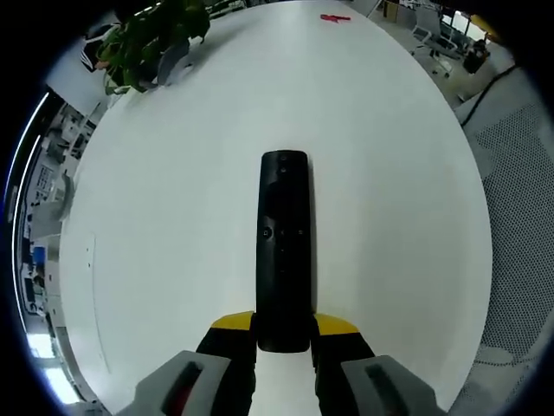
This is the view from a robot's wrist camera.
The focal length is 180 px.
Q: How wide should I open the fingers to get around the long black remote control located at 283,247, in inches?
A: 1.4in
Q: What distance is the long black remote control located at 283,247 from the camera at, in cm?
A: 11.6cm
